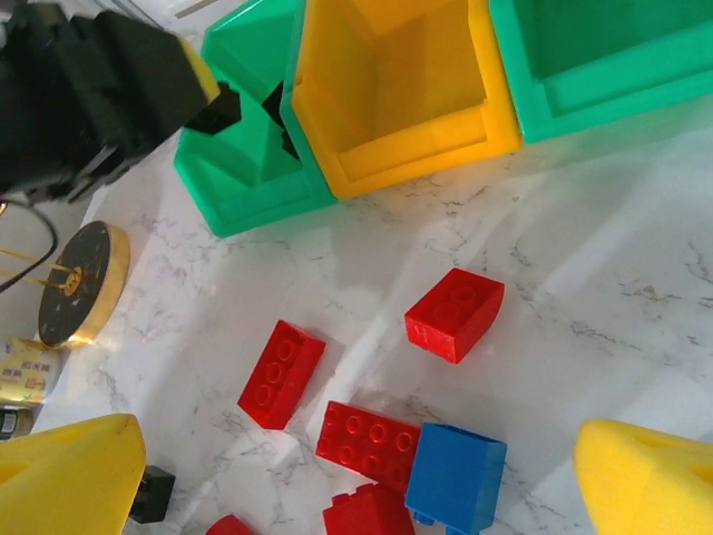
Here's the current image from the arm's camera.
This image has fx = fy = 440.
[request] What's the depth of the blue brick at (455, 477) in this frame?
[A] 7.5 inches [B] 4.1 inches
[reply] A
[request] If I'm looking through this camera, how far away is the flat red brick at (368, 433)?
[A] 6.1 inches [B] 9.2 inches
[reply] B
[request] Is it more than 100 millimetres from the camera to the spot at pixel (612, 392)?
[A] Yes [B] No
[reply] A
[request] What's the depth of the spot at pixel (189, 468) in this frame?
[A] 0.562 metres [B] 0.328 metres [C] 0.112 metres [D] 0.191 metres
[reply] B
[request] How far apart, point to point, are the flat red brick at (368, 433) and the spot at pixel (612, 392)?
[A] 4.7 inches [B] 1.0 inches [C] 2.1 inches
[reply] A
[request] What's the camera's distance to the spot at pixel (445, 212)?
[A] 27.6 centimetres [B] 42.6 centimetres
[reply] A
